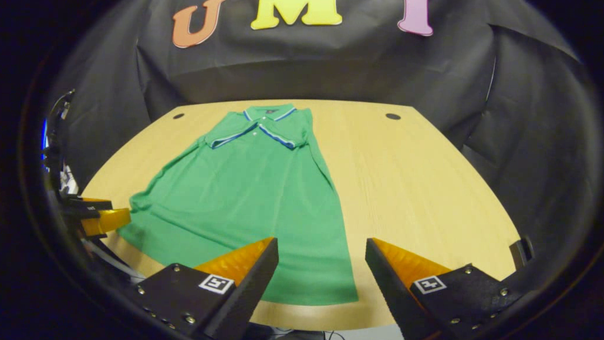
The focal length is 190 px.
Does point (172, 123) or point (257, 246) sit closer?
point (257, 246)

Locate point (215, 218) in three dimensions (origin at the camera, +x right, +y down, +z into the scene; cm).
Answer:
(-13.9, 8.7, 26.9)

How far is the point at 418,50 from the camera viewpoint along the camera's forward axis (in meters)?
0.48

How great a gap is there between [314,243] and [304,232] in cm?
2.3

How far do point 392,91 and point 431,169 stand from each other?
1.556 feet

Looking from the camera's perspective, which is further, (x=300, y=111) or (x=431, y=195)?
(x=300, y=111)

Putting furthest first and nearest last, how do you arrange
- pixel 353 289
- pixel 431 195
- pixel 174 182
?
pixel 174 182
pixel 431 195
pixel 353 289

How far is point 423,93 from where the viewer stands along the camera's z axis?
0.60 metres

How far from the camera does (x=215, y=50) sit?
0.57 metres

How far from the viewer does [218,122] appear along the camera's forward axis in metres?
0.57

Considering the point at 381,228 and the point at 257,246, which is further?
the point at 381,228

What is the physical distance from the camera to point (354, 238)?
0.787 feet

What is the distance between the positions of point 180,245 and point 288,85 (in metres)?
0.69

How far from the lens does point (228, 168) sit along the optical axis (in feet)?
1.22

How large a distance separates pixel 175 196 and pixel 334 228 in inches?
11.59

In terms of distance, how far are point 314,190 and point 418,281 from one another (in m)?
0.26

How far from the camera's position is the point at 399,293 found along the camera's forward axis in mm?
67

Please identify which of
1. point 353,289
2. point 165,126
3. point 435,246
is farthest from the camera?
point 165,126

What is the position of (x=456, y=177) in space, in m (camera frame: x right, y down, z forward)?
(0.333, 0.026, 0.309)

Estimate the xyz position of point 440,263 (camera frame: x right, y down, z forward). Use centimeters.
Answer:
(18.8, 15.7, 17.9)

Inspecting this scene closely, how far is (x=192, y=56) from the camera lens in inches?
22.94

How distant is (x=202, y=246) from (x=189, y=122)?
22.34 inches

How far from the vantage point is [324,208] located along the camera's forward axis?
28.4 cm
